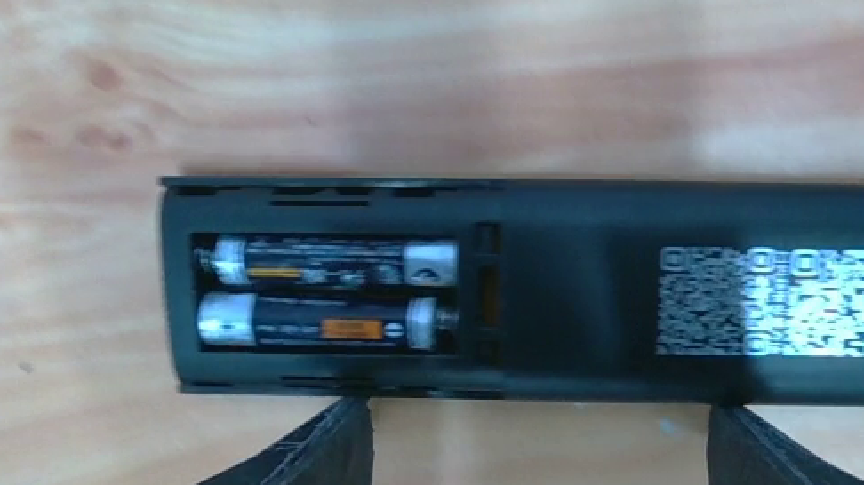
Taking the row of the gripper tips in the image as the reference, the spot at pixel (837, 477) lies below it.
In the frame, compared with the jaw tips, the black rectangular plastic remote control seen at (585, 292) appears higher.
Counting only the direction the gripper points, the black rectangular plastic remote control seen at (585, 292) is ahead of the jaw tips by 7 mm.
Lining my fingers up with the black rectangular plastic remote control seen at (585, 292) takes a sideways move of 8 mm to the right.
